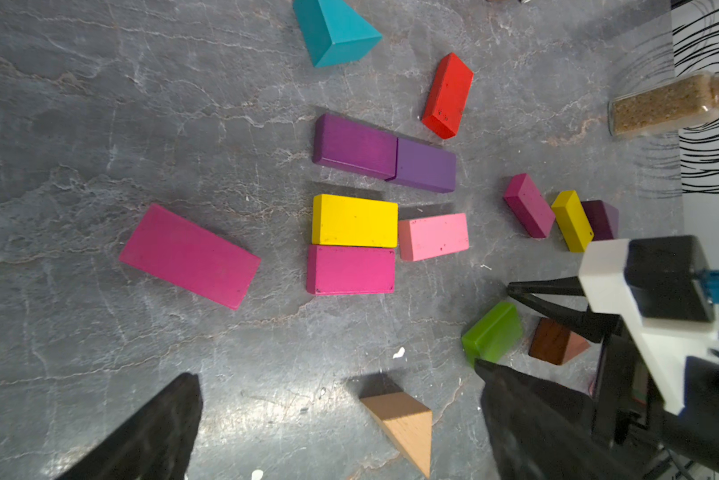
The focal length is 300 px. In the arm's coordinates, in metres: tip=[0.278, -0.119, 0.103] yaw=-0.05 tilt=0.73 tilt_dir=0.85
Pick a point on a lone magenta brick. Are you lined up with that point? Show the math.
Lone magenta brick: at (191, 256)
Going straight down, the gripper lands at: (261, 318)
Offset right in the picture ≈ -0.040 m
Offset up in the picture ≈ 0.036 m
Picture right, in the arm's axes = (cos(yaw), sin(yaw)) = (cos(-0.05), sin(-0.05)) = (0.999, -0.050)
Picture up, in the arm's axes = (-sin(yaw), cos(yaw)) = (0.050, 0.999)
Move = offset right · picture right + offset up · picture up = -0.040 · (0.999, -0.050) + 0.036 · (0.050, 0.999) = (-0.038, 0.038) m
New position = tip + move = (0.278, -0.119) + (-0.038, 0.038) = (0.240, -0.081) m
Distance to move = √((-0.038)² + 0.038²) = 0.054 m
Lined up (within 0.02 m)? 0.054 ≥ 0.02, so no
